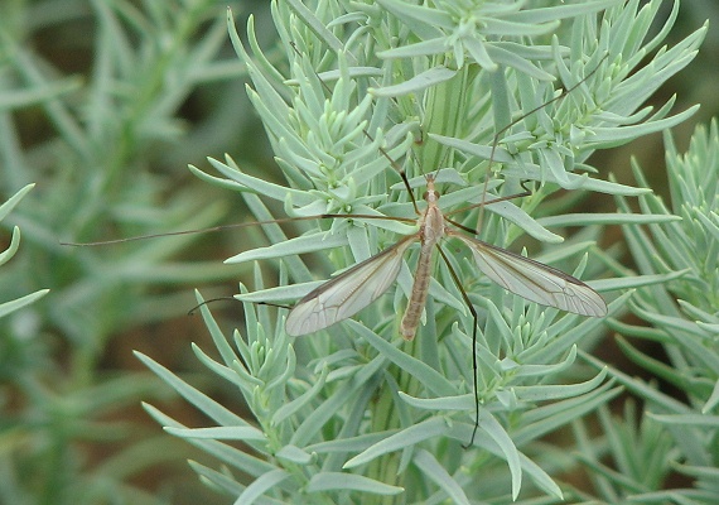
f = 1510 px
Please determine how far apart point 357,11 and the crane fly at 428,237 are. Use m. Number only. 0.028
distance from camera to the crane fly at 428,237? Use m. Number only. 0.174
How far does the camera sit from point 399,418? Use m. Number only. 0.187
Estimate, in the real 3D scene, the distance from point 703,196 to point 399,418. Use m. Number only. 0.049
Depth to point 701,384, please. Use m. Number only. 0.202
How far back from the lens is point 703,196? Use m. Number only. 0.194
